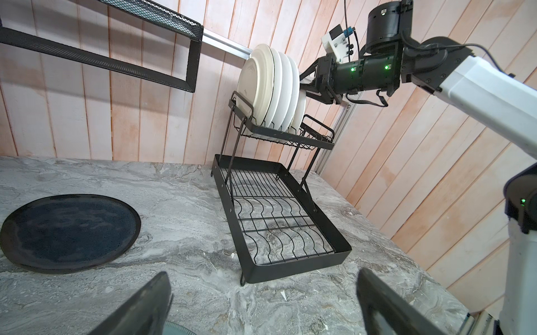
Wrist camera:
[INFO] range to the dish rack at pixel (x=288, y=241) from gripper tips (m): 0.448
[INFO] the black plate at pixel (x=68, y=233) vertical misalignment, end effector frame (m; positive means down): 0.156
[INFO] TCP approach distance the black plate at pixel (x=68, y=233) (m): 0.201
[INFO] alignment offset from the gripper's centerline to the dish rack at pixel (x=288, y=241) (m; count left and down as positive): -0.074, 0.302
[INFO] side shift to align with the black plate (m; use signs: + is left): 0.350
